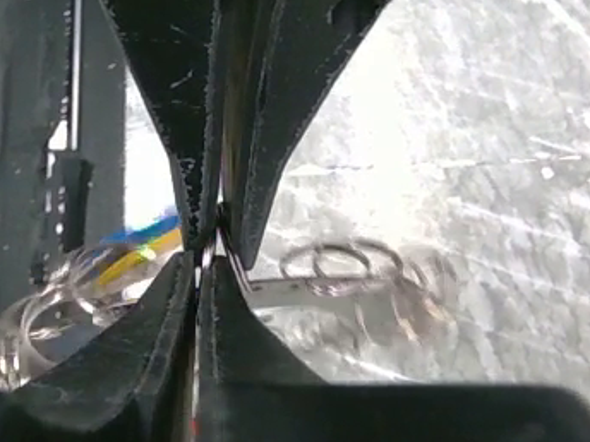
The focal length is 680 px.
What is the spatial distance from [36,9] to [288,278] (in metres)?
0.253

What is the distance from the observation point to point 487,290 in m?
0.397

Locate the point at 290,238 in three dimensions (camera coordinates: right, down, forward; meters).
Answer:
(-0.003, 0.010, 0.405)

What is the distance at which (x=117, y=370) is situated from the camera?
8.4cm

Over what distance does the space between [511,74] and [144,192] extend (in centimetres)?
23.8

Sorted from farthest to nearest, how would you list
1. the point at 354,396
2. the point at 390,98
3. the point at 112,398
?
the point at 390,98 > the point at 112,398 > the point at 354,396

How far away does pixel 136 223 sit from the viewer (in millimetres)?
409

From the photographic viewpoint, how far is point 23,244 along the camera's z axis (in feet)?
1.324

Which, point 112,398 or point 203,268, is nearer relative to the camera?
point 112,398

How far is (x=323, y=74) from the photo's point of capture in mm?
106

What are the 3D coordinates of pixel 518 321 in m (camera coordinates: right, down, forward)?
(0.124, 0.055, 0.393)

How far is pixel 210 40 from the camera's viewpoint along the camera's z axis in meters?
0.096

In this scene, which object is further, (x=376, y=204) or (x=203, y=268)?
(x=376, y=204)

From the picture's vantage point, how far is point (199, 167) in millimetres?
120

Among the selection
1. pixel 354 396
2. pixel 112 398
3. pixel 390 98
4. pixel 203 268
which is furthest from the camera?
pixel 390 98

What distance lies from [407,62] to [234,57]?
1.102 ft

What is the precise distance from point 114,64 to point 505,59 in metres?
0.250

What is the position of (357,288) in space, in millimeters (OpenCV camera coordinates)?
(35, 39, 398)

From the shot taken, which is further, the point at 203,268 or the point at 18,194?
the point at 18,194

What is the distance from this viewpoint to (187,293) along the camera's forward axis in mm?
118

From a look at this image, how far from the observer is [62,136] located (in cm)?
42.2

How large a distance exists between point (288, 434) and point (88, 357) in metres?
0.062

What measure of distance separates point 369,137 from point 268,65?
323mm
